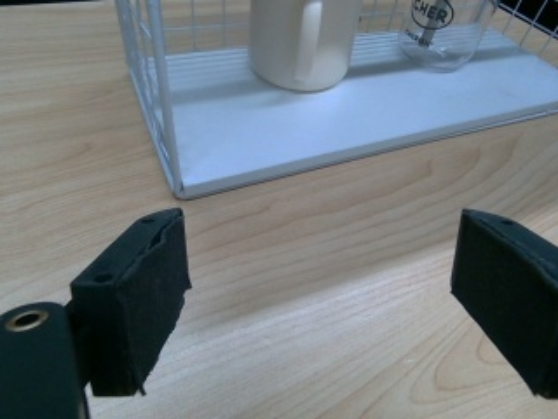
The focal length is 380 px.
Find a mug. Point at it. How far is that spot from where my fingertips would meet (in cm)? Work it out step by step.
Where the fingertips would meet: pixel (314, 234), depth ≈ 11.4 cm
Mug: pixel (302, 42), depth ≈ 24.3 cm
Ahead = object depth - fingertip depth = 24.3 - 11.4 = 12.9 cm
Right of the fingertips ≈ 0.3 cm
Down from the fingertips ≈ -11.5 cm
Total distance = √(ahead² + right² + down²) = √(12.9² + 0.3² + (-11.5)²) = 17.3 cm
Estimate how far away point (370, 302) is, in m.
0.20
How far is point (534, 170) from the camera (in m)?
0.30
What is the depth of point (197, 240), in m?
0.22
